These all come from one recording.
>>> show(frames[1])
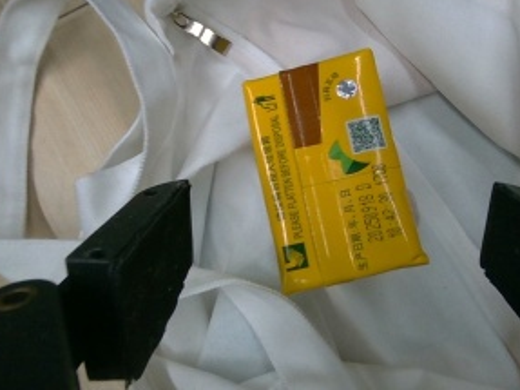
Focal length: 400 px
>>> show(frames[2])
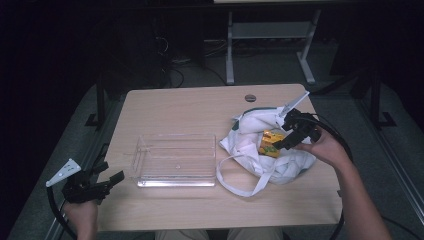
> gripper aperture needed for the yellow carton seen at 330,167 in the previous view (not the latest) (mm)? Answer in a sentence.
The width across the yellow carton seen at 330,167 in the previous view (not the latest) works out to 38mm.
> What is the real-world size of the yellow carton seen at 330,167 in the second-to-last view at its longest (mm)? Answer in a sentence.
The estimate for the length of the yellow carton seen at 330,167 in the second-to-last view is 62mm.
